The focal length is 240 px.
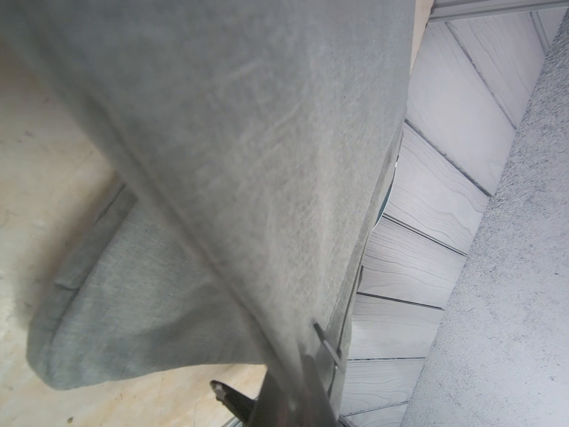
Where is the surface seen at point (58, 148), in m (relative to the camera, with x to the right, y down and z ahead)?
(-0.113, -0.030, 0.118)

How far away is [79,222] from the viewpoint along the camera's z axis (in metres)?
0.13

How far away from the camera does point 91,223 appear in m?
0.14

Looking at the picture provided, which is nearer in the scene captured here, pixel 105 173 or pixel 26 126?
pixel 26 126

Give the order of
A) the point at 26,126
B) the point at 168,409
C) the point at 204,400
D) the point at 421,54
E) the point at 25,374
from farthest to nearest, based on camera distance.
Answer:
the point at 421,54
the point at 204,400
the point at 168,409
the point at 25,374
the point at 26,126

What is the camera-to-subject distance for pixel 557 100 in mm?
452

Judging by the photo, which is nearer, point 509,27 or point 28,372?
point 28,372

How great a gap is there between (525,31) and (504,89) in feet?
0.31

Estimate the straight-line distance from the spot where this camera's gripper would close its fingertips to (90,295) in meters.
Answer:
0.10

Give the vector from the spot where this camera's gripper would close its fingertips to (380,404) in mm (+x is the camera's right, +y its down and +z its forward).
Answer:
(256, 423, 528)

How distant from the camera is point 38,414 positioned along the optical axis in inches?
5.54

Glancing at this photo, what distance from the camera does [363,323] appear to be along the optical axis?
627 mm

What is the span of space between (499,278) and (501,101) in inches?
13.15

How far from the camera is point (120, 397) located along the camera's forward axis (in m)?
0.18

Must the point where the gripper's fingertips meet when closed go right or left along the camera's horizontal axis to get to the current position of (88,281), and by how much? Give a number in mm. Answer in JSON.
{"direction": "left", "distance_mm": 99}

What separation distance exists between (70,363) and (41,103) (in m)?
0.12

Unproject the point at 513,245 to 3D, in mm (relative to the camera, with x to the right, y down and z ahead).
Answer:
(461, 61, 482)

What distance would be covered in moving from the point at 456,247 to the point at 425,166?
0.590 ft

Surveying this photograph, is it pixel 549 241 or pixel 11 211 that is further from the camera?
pixel 549 241

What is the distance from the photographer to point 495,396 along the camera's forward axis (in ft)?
1.59

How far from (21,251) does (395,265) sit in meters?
0.63

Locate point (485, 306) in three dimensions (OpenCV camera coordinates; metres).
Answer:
(0.427, 0.186, 0.504)

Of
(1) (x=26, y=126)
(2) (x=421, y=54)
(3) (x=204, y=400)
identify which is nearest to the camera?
(1) (x=26, y=126)

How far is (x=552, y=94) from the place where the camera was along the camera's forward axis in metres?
0.46

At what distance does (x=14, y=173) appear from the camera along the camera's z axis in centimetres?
10.9

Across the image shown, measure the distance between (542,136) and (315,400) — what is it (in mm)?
652

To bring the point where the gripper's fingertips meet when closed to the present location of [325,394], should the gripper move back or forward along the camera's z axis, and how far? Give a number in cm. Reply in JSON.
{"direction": "back", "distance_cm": 2.5}
